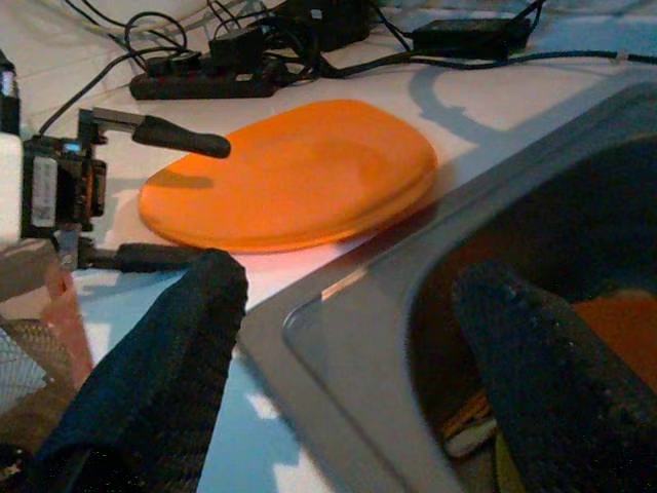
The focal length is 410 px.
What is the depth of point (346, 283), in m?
0.23
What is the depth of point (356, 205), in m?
0.27
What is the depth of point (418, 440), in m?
0.16
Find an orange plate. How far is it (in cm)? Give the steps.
Position in the image: (324, 172)
Edges: (148, 226), (426, 140)
Span in pixels = sqrt((426 - 148)^2 + (226 - 140)^2) = 291 px
Physical span: about 21.9 cm
Distance from the camera = focal length * physical span / span in pixels = 410 * 21.9 / 291 = 30.9 cm
